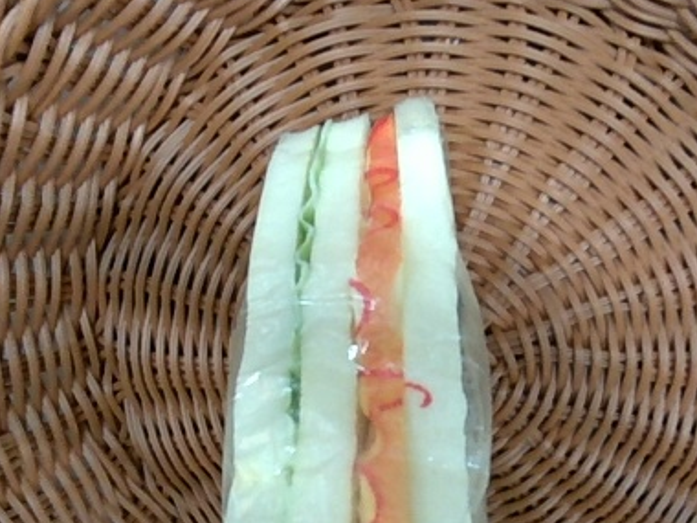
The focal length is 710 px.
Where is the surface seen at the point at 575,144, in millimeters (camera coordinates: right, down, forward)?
(66, -34, 208)

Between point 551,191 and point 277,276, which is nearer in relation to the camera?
point 277,276

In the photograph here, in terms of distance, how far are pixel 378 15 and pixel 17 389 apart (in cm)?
15.5

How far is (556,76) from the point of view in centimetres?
20.7

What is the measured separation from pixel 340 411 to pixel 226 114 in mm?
112

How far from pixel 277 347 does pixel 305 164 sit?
5.5 centimetres

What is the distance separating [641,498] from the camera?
218 mm

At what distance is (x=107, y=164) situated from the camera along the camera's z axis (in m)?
0.224

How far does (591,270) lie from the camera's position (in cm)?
21.0

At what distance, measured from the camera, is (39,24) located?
0.617 ft

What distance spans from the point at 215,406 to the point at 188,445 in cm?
1.9

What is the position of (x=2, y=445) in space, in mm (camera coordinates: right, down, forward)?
(-104, 56, 216)

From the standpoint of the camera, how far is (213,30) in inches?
8.35

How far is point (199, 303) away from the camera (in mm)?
230

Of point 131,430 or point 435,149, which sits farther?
point 131,430

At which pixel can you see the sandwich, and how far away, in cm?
(347, 441), 13.8 cm

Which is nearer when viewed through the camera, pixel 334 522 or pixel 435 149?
pixel 334 522

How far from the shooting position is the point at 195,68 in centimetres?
21.9
